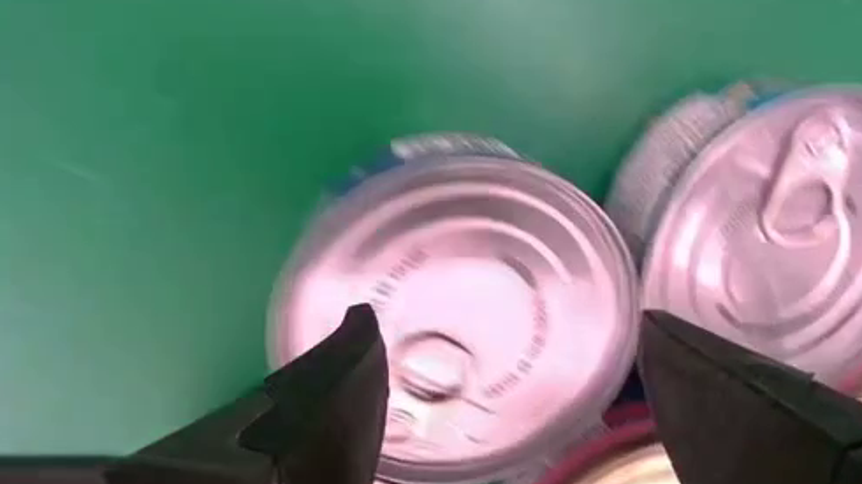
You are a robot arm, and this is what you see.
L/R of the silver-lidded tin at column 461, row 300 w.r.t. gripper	left
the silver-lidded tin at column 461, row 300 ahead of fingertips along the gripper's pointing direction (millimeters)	24
